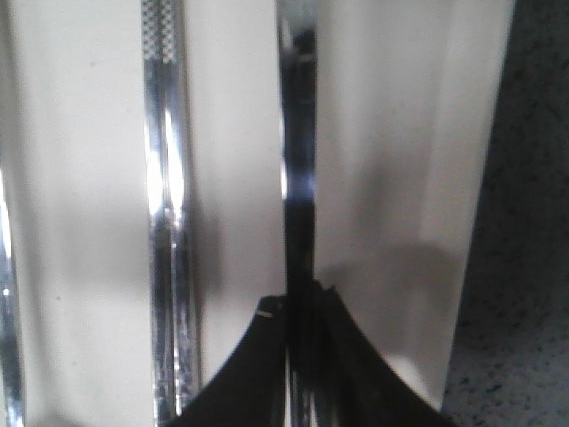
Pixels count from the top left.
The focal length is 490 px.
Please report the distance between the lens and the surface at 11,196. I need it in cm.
about 12.9 centimeters
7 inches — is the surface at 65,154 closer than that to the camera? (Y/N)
Y
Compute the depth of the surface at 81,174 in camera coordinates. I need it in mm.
about 126 millimeters
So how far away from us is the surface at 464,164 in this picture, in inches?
about 4.8 inches
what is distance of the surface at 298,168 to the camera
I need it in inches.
about 4.4 inches
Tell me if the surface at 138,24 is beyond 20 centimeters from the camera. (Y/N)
N
